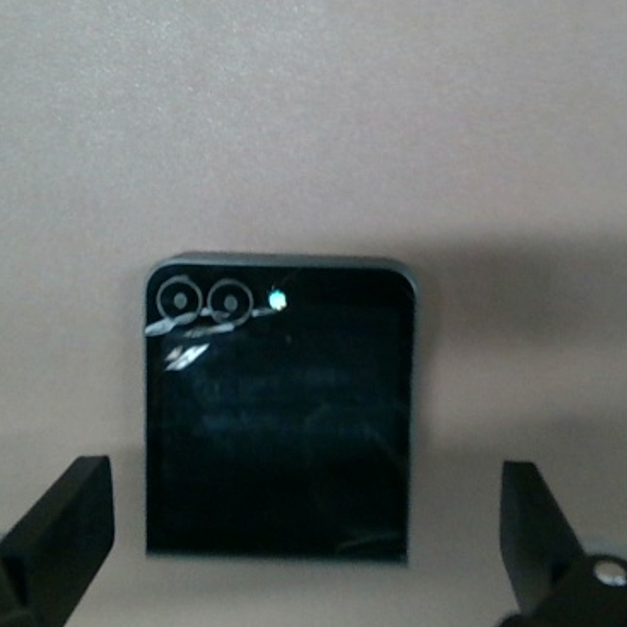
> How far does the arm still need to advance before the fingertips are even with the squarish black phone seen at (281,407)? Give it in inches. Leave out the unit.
0.7
